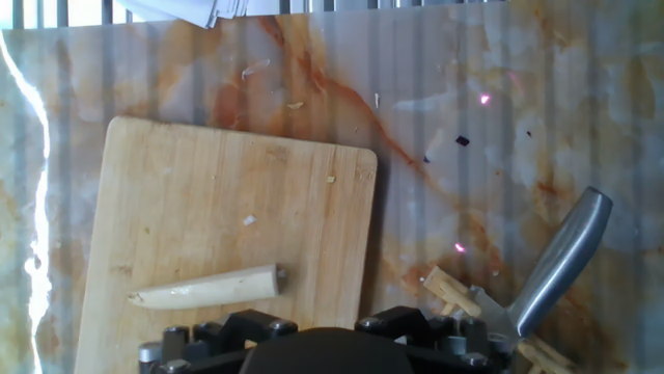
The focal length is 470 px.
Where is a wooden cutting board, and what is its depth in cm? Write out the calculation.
Location: (192, 177)
Endpoints: (92, 243), (361, 279)
Size in the image = √((361 − 92)² + (279 − 243)²) = 271 px
Actual size ≈ 23.2 cm
Distance = focal length × actual size ÷ size in the image = 470 × 23.2 ÷ 271 = 40.2 cm
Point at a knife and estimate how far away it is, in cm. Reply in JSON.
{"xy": [513, 321], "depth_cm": 33.8}
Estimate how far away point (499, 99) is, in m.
0.429
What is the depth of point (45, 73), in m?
0.421
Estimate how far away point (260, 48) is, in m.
0.425
